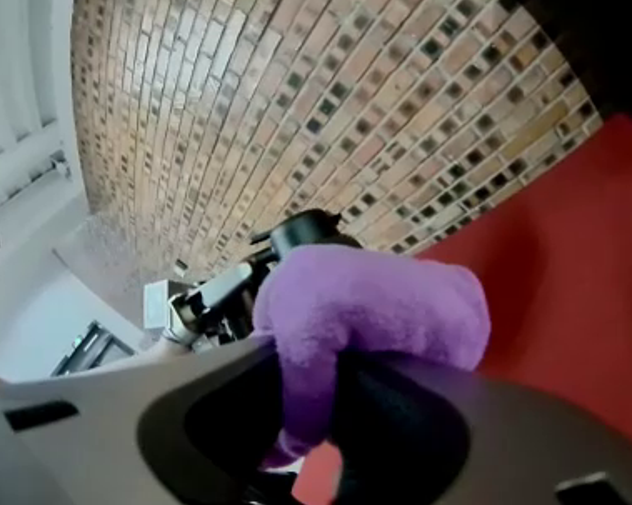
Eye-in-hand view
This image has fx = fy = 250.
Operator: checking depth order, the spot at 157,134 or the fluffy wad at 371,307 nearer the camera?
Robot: fluffy wad at 371,307
